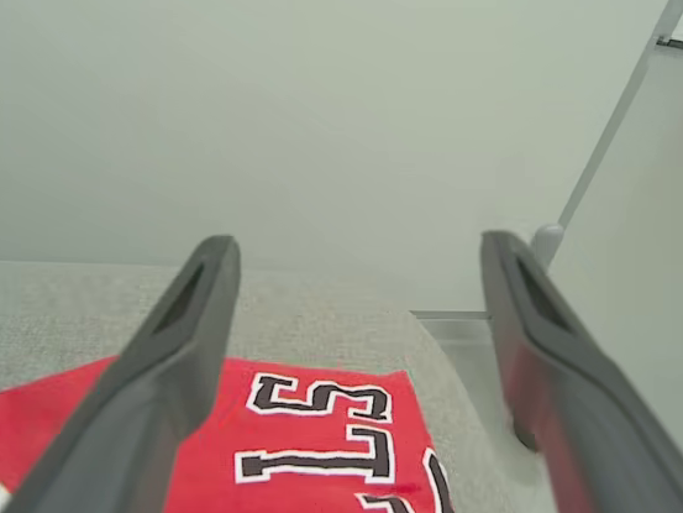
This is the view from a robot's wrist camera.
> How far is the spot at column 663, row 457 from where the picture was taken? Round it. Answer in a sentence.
I'd estimate 3 inches.
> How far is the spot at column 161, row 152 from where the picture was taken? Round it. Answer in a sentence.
I'd estimate 25 inches.
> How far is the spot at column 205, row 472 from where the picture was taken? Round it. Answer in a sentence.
I'd estimate 10 inches.
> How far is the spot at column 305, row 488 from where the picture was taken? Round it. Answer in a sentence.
I'd estimate 10 inches.
